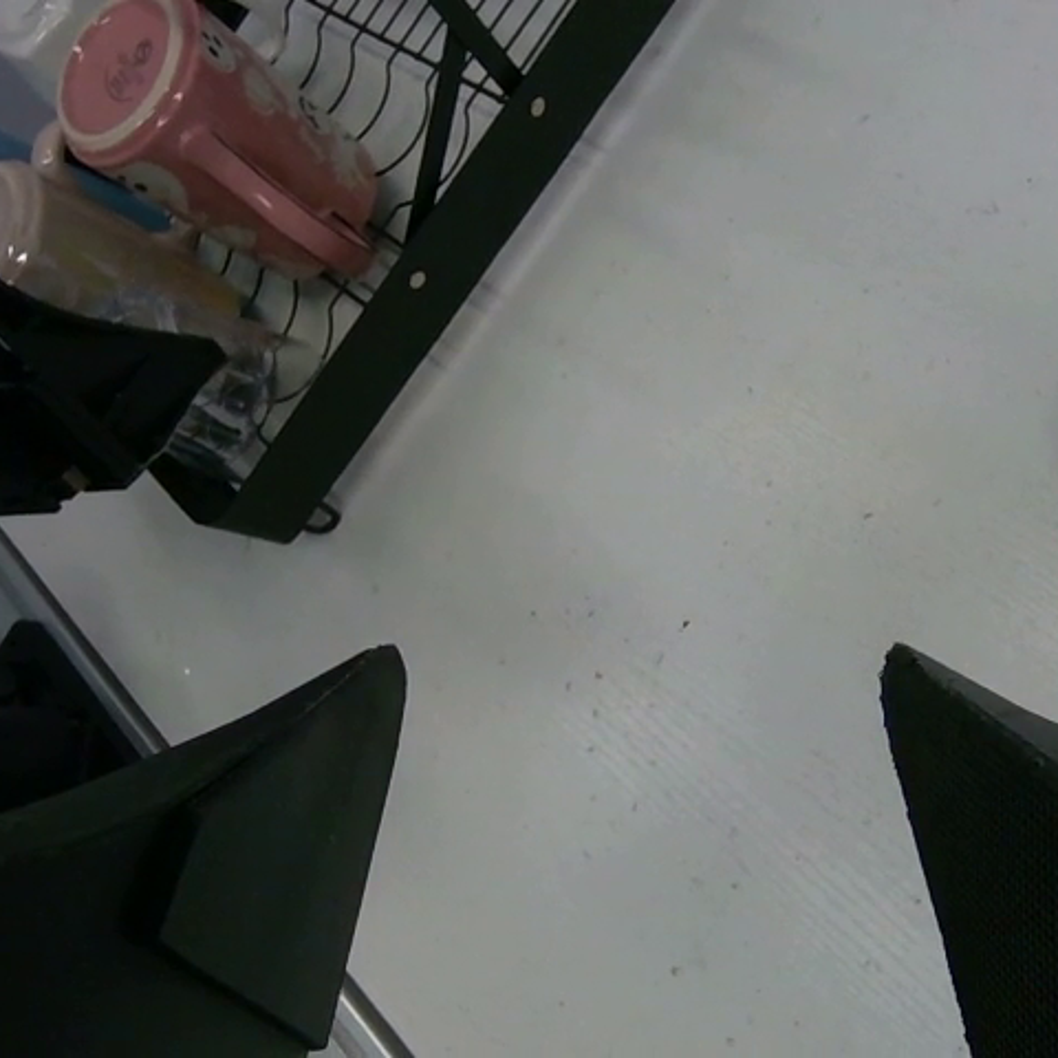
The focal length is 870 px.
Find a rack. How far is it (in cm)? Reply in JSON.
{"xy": [439, 120], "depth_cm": 36.2}
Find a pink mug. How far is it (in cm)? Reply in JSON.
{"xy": [175, 109], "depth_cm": 35.3}
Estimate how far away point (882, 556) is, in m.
0.341
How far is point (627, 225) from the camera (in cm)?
41.8
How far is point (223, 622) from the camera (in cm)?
47.4
